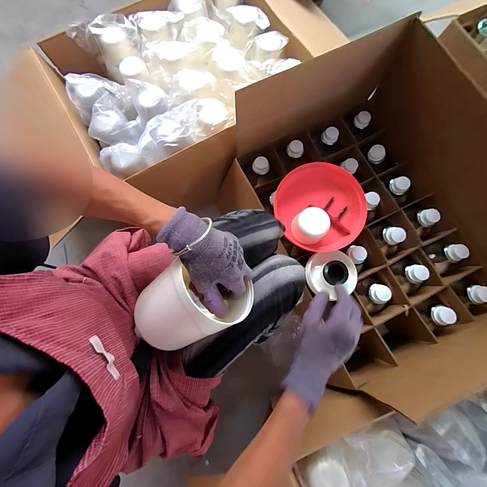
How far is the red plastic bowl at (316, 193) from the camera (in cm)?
61.5
